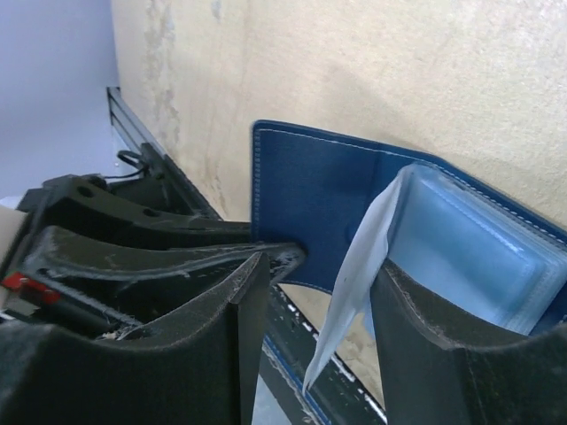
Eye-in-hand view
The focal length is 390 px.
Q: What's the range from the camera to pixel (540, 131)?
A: ~12.2 cm
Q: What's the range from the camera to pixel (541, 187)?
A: ~12.6 cm
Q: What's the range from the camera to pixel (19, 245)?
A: ~18.4 cm
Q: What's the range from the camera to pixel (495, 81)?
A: ~13.2 cm
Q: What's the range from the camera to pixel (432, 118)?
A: ~15.8 cm
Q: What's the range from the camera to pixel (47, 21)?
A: ~57.0 cm
